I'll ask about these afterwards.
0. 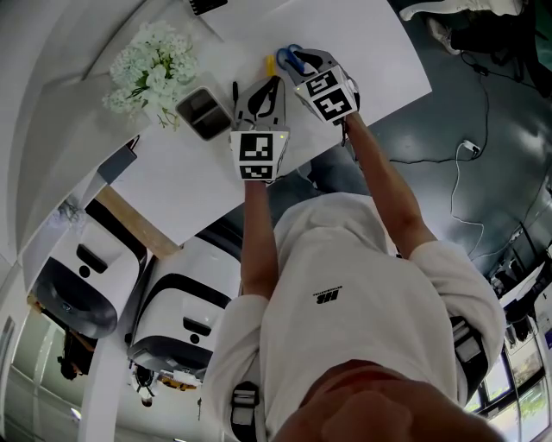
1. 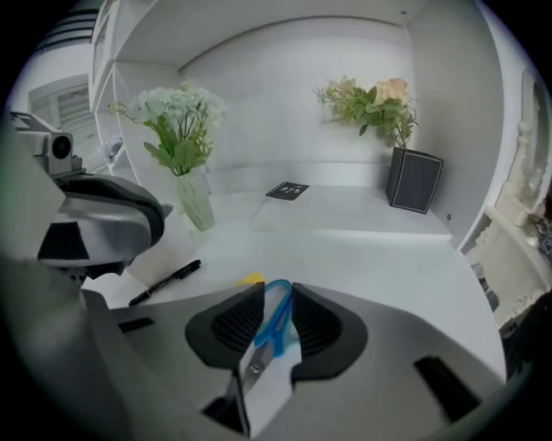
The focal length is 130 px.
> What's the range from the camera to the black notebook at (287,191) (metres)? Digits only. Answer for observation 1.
0.331
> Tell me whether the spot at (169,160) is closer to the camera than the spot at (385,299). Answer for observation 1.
no
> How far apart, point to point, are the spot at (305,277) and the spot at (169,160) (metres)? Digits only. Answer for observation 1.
0.282
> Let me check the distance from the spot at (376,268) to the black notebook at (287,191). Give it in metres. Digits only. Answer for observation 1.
0.258
